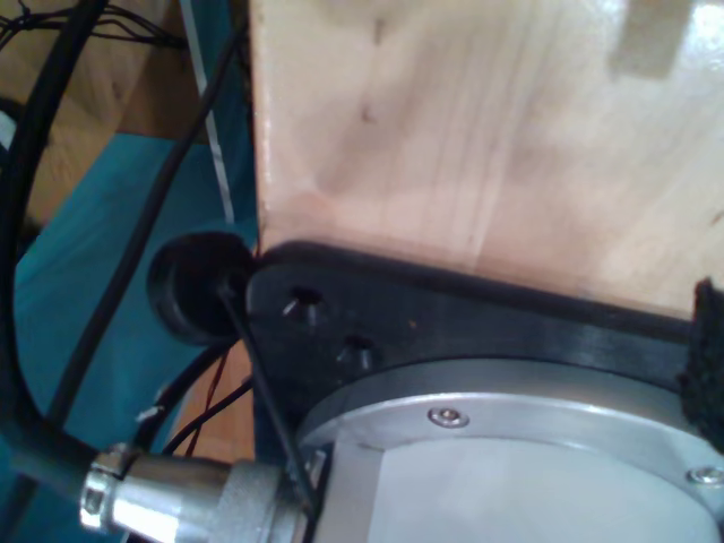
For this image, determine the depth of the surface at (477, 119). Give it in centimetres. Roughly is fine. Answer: 11 centimetres
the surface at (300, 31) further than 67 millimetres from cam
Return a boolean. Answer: true
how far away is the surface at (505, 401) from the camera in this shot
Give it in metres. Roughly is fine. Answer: 0.14 metres
